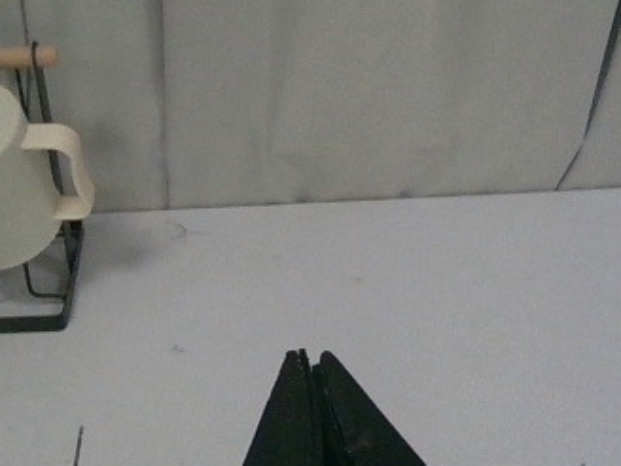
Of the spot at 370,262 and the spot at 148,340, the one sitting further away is the spot at 370,262.
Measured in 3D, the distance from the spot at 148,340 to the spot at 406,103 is 27 cm.
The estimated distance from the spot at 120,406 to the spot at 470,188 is 36 cm.
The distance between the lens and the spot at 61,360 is 47 cm.
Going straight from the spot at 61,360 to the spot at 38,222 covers 9 cm.
